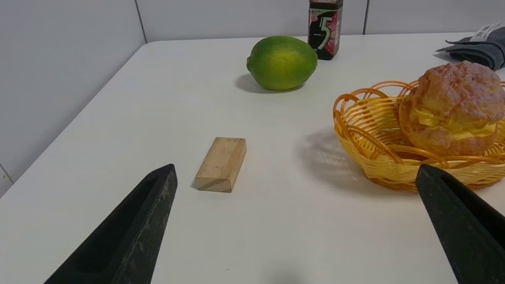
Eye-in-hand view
### If a card slides sideways across the lens and the bun is still visible after the wooden block @ (216, 176) is hidden, which side did the card come from, right or left?
left

### In this photo, which way should my eyes move to go from the bun to the wooden block @ (216, 176), left or right?
left

### Hit the basket @ (365, 108) from its right side, as seen in the image: would it move toward the picture's middle?
yes

### To bring the basket @ (365, 108) to the middle of the view, should the viewport pan left or right?
right

